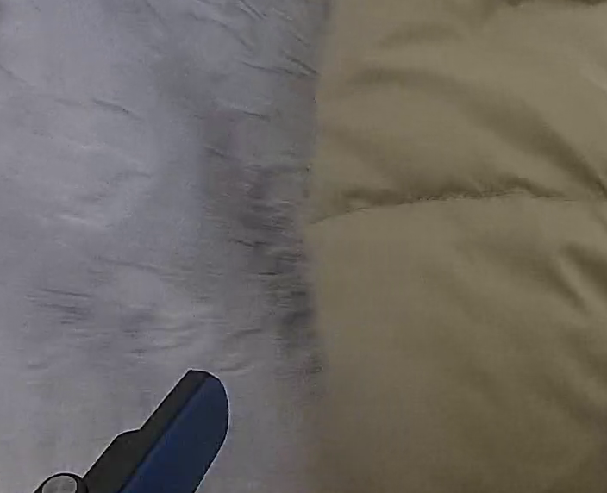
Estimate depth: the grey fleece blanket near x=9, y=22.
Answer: 0.167 m
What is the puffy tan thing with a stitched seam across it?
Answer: A padded fabric item, perhaps a puffer jacket
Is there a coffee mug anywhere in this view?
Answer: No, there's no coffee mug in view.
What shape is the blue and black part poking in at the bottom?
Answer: It's long and narrow with a blunt, rounded tip.
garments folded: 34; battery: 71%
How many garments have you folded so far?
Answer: I've folded 34 garments so far.
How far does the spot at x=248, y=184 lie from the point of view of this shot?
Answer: 0.188 m
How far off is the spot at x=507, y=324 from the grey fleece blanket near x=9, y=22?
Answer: 0.196 m
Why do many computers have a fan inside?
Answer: A fan moves air through the computer to keep its parts from overheating.
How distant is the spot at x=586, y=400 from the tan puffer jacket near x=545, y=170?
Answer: 0.050 m
